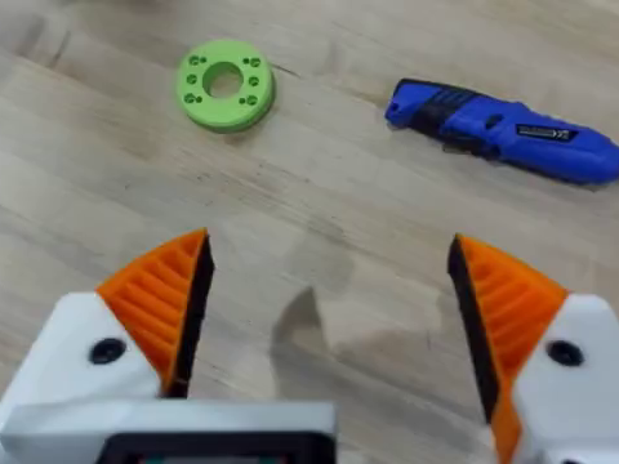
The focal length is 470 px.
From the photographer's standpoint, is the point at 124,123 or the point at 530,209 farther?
the point at 124,123

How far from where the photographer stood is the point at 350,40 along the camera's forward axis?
17.97 inches

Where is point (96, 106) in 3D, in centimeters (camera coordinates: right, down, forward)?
(-20.5, -12.1, 45.9)

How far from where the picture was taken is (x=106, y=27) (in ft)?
1.56

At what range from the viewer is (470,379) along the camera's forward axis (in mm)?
391

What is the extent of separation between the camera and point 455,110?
0.40m

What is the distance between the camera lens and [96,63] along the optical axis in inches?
18.43

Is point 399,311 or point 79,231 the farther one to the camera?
point 79,231

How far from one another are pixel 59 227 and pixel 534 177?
1.421 ft

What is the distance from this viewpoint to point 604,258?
0.40 meters

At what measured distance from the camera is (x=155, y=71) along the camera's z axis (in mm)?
462

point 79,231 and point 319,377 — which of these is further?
point 79,231

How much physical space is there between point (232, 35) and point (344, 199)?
20.0cm

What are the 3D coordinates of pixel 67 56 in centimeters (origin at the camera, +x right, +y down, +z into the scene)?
(-23.8, -17.4, 47.2)

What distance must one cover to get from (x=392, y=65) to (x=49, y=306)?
1.256 ft

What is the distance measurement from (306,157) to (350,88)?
3.19 inches

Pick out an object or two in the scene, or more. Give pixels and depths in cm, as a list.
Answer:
- screwdriver (510, 129): 38.5 cm
- green disc (225, 85): 45.0 cm

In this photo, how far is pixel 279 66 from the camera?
45.6 cm
